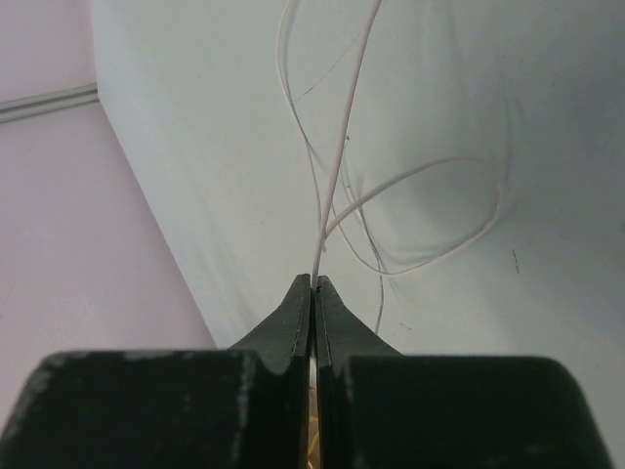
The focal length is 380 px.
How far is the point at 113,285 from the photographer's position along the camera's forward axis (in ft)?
2.730

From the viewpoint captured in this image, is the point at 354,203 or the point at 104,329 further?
the point at 104,329

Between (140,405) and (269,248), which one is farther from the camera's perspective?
(269,248)

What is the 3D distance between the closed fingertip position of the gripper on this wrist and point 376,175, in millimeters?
72

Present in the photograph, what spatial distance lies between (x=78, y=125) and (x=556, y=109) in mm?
942

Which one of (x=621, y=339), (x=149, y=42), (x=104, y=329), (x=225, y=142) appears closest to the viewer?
(x=621, y=339)

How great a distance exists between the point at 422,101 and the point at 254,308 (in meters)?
0.362

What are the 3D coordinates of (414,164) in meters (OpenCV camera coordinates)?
(0.046, -0.030, 0.171)

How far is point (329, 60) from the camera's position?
188mm

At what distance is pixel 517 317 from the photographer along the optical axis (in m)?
0.158

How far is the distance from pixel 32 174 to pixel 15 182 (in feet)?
0.112

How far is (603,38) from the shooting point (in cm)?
10.1

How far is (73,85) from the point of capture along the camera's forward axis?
0.770 m

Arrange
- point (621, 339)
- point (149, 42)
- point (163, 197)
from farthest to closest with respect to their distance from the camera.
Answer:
point (163, 197) → point (149, 42) → point (621, 339)

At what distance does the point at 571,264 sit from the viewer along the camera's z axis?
0.131 m

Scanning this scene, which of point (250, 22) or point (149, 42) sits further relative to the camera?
point (149, 42)

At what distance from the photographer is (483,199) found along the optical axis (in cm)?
14.9

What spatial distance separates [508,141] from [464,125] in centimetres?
1.8

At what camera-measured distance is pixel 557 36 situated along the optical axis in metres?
0.109

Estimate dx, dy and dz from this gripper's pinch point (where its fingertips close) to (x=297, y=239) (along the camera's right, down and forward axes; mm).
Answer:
(-11, -11, 147)

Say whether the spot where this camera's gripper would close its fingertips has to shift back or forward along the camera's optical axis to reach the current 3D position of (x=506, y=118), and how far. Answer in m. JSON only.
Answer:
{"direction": "back", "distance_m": 0.020}

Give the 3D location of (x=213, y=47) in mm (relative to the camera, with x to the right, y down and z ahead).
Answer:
(-73, -137, 282)

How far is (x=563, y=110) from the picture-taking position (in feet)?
0.375

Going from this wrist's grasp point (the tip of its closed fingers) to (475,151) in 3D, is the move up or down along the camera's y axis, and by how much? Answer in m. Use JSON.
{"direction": "up", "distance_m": 0.047}

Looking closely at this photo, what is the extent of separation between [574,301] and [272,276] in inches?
10.67

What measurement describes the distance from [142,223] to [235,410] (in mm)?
924

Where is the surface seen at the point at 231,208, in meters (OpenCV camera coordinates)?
(-0.082, -0.024, 0.390)
